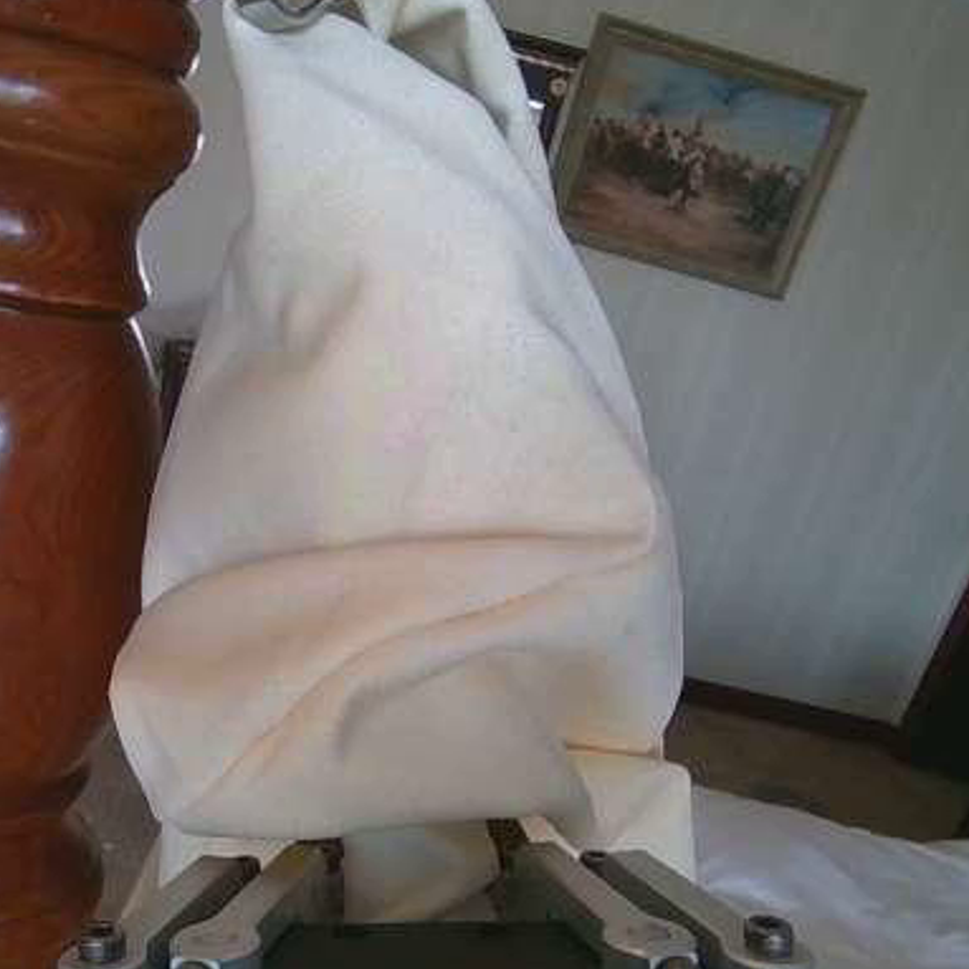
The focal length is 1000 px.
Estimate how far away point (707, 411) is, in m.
3.262
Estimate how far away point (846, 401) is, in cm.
323.8
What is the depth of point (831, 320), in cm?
315.0
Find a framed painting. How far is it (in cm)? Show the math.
Pixel: (702, 150)
Edge pixels: (570, 120), (822, 198)
Size in the image = √((822 - 570)² + (198 - 120)²) = 264 px
True size ≈ 80.8 cm
Depth = focal length · true size / size in the image = 1000 · 80.8 / 264 = 306.1 cm
